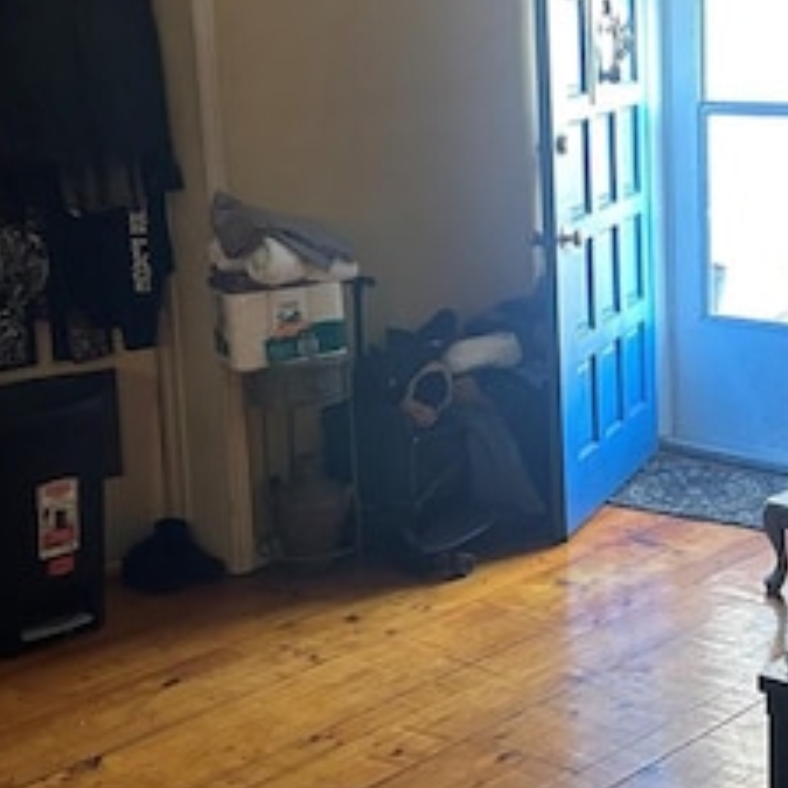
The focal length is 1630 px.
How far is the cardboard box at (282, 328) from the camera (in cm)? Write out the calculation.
Opposite edges: (218, 335), (348, 321)
Actual size ≈ 32.6 cm
Size in pixels = √((348 - 218)² + (335 - 321)²) = 131 px
Depth = focal length × actual size / size in pixels = 1630 × 32.6 / 131 = 405.6 cm
